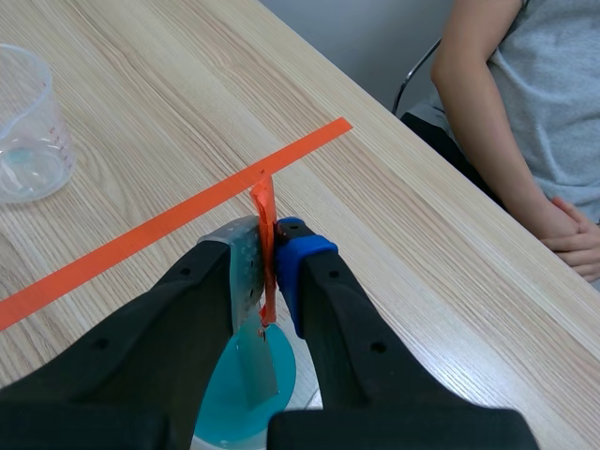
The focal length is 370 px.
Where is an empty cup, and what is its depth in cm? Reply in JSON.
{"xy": [28, 130], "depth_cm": 23.3}
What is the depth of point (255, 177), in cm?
35.4
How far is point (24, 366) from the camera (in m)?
0.235
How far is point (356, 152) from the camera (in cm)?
40.2
